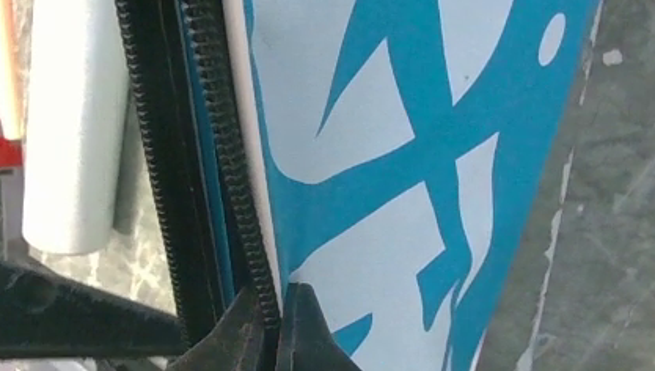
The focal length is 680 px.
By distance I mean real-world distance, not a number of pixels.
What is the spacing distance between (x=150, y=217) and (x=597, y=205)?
12.86 inches

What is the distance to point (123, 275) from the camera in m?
0.540

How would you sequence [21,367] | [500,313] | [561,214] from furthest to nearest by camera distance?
1. [21,367]
2. [500,313]
3. [561,214]

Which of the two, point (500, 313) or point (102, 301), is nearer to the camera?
point (102, 301)

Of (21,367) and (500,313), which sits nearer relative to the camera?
(500,313)

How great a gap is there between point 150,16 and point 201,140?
0.075 ft

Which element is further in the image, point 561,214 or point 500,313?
point 500,313

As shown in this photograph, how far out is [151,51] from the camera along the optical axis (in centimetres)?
11.0

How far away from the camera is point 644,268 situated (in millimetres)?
270

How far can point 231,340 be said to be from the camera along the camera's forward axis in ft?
0.336

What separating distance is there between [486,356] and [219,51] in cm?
26.0

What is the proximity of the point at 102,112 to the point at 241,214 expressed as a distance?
1.260 ft

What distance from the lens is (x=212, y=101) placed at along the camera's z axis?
0.362ft

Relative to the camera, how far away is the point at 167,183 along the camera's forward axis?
123 millimetres

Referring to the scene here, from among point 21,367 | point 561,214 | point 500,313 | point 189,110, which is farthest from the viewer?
point 21,367

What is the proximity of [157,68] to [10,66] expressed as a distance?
560 millimetres

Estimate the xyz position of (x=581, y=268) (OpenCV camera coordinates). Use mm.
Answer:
(106, 35, 287)

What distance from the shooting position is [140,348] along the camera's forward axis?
0.506ft

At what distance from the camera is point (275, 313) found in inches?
4.59

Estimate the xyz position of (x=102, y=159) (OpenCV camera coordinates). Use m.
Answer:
(-0.161, -0.018, 0.483)

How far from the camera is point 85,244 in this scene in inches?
19.44

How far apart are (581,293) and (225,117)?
22.4cm

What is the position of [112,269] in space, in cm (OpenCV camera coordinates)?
(-17.7, 6.9, 55.2)
